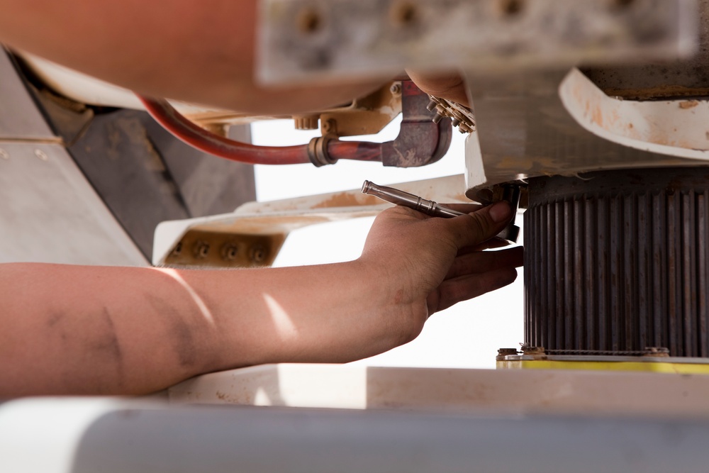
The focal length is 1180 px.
* **viewer distance to the metal tool at pixel (438, 208):** 1231 mm
* **the spot at (344, 144) vs the spot at (176, 344) nearer:** The spot at (176, 344)
* **camera-to-spot at (637, 290) distance:** 998 mm
* **depth reading for the spot at (578, 271):** 1029 mm
